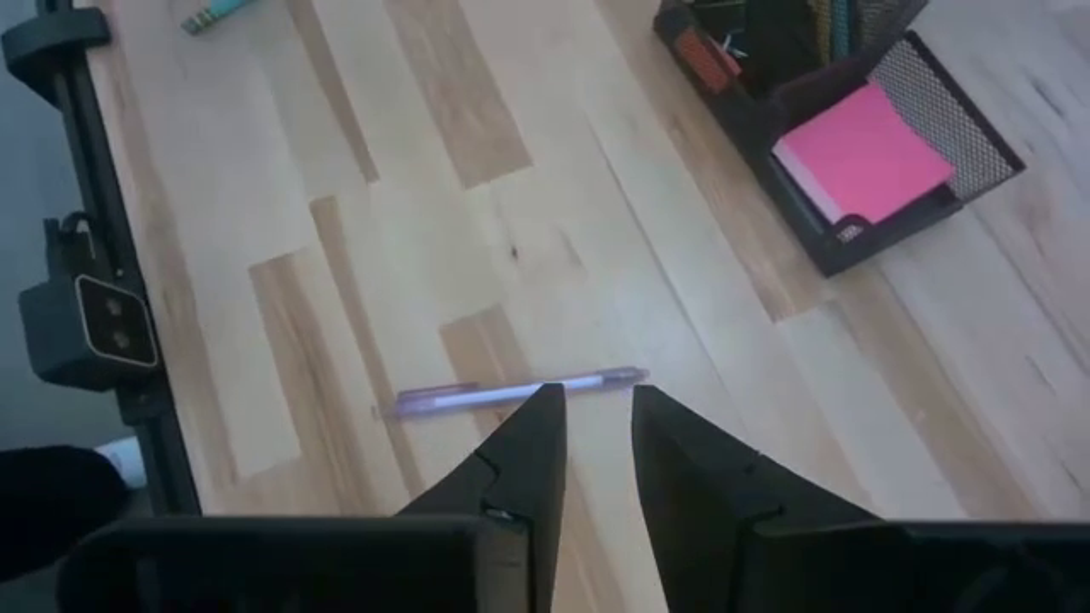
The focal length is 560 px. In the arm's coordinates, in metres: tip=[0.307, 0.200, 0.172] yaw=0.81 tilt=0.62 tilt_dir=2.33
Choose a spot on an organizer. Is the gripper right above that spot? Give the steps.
Organizer: at (762, 101)
Spot straight below the gripper: (552, 438)
Gap right in the image ≈ 0.117 m
Gap up in the image ≈ 0.186 m
Image right, in the arm's axes = (cos(yaw), sin(yaw)) = (cos(0.81), sin(0.81)) = (0.689, 0.724)
Image up, in the arm's axes = (-sin(yaw), cos(yaw)) = (-0.724, 0.689)
Move = gap right * image right + gap up * image up = 0.117 * (0.689, 0.724) + 0.186 * (-0.724, 0.689) = (-0.054, 0.213) m
Goal = tip + move = (0.307, 0.200) + (-0.054, 0.213) = (0.253, 0.413) m
Length of the move = sqrt((-0.054)^2 + 0.213^2) = 0.220 m
Lined up (within 0.02 m)? 0.220 >= 0.02, so no
